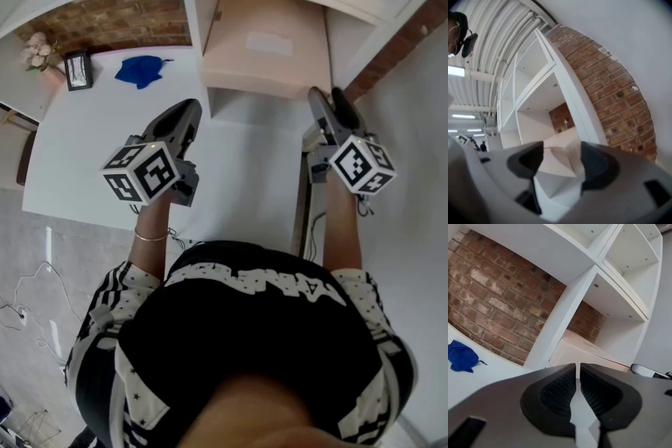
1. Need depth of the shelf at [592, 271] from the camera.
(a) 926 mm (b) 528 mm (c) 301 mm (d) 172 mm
(d) 172 mm
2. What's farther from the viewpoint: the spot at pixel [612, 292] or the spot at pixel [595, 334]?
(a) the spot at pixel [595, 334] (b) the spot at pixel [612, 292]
(a) the spot at pixel [595, 334]
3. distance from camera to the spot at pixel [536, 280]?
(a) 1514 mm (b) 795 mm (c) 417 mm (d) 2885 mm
(c) 417 mm
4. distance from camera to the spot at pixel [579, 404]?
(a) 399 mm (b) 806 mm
(a) 399 mm
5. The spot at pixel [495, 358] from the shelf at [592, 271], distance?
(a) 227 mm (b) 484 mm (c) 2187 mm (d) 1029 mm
(b) 484 mm
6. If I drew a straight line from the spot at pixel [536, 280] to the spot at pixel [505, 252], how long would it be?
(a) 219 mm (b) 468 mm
(a) 219 mm
